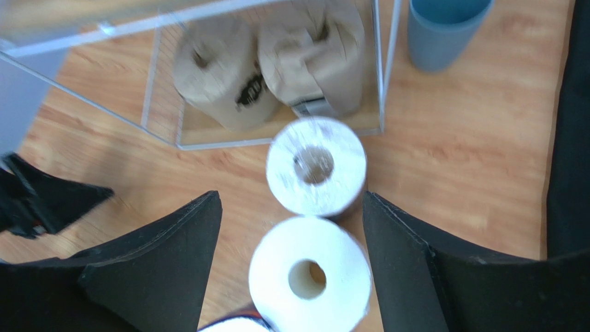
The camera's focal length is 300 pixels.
the white roll at (316, 159) measured width: 98mm
est. distance the white roll at (316, 159) to the blue cup at (435, 29): 177mm
